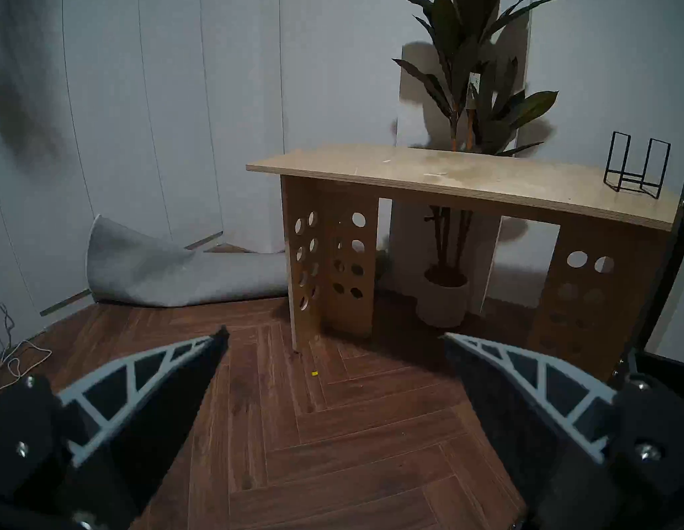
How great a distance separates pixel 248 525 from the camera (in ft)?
2.364

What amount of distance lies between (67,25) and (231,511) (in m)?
1.889

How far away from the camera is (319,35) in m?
1.554

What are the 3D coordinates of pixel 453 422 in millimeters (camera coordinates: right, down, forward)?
(352, 501, 1001)

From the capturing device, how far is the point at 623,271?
803 millimetres

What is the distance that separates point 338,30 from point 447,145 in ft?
2.789

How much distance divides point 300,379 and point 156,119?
4.946ft

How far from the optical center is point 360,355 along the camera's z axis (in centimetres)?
127.9

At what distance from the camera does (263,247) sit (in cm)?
212.3

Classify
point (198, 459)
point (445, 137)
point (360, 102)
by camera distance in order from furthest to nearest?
point (360, 102) → point (445, 137) → point (198, 459)

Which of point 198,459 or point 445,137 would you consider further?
point 445,137

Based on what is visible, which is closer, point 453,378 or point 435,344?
point 453,378

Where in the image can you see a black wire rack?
[635, 170]

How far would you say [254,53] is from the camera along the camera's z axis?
1.571m

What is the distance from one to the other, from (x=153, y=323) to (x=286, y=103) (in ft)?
4.553

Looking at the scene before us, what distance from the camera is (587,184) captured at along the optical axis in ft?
2.489

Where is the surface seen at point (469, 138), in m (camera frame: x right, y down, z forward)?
(0.478, -0.472, 1.158)

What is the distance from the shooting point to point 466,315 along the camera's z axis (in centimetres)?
152.3
